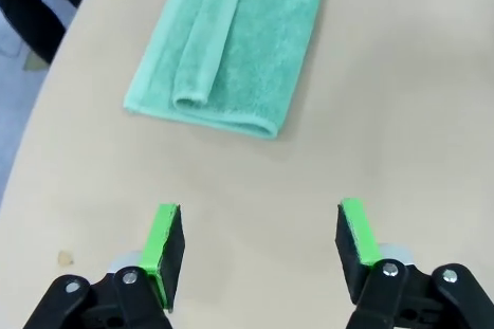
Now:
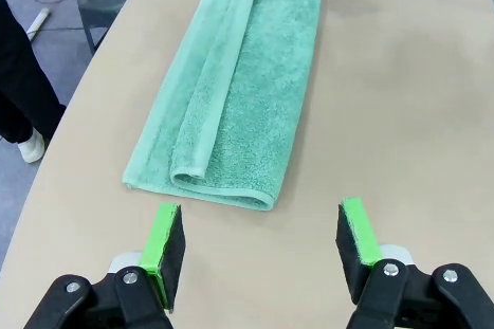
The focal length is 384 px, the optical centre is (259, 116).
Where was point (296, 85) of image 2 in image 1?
[307, 6]
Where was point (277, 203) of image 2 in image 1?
[282, 131]
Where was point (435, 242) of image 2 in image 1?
[441, 182]
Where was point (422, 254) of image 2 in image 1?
[427, 193]
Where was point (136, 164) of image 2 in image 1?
[138, 87]
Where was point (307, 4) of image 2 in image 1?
out of view
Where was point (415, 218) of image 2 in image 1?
[422, 155]
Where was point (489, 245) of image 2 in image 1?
out of view
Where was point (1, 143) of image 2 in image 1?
[6, 67]
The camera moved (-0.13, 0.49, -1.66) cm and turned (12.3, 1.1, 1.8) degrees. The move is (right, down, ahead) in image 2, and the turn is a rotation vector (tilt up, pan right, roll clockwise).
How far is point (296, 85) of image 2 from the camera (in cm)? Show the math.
In image 1: (307, 6)
Lens distortion: small
Without the rotation = (307, 6) rotated by (-12.3, -1.1, -1.8) degrees = (296, 90)
Parallax in y = 90 - 85 = 5 px, too small to triangulate
Estimated depth ~ 44.8 cm
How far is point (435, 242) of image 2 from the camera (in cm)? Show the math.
In image 1: (441, 182)
Lens distortion: too large to triangulate
Estimated depth ~ 34.0 cm
